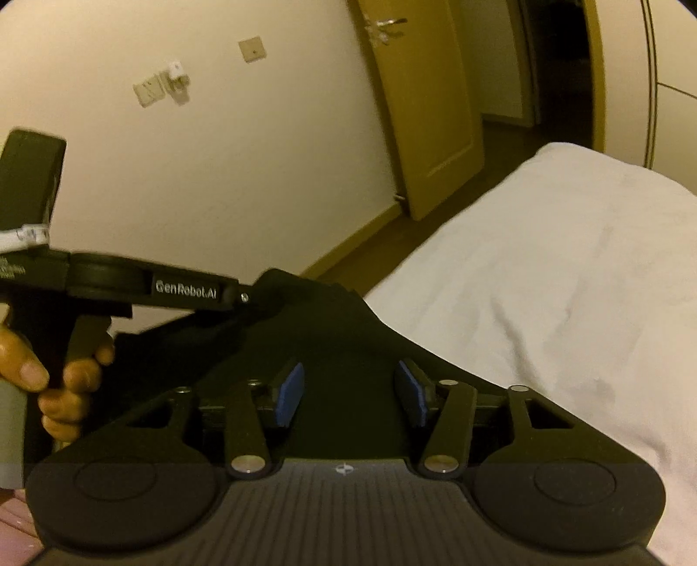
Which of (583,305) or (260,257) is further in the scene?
(260,257)

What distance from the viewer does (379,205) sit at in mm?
1620

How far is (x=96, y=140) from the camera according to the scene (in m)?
0.715

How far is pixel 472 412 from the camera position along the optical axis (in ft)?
0.256

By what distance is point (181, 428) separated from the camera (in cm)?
6.7

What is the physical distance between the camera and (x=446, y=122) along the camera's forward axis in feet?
5.052

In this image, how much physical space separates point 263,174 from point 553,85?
326.2 centimetres

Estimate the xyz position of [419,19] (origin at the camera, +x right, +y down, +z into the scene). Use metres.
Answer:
(0.355, -1.327, 1.117)

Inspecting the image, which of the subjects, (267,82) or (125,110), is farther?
(267,82)

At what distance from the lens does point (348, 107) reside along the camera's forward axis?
4.127 feet

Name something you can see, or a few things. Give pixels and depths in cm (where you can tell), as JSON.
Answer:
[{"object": "pale wall", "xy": [217, 173], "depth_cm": 104.2}, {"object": "white sheet", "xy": [544, 270], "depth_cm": 43.3}, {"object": "black garment", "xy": [343, 330]}]

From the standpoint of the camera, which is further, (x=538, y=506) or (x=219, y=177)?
(x=219, y=177)

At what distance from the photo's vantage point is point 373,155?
1.461 m

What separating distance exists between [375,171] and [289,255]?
0.590 m

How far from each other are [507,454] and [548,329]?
38.1cm

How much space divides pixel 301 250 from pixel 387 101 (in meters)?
0.768

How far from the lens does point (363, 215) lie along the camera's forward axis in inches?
61.90

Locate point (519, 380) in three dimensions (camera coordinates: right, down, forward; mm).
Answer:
(203, 96, 339)
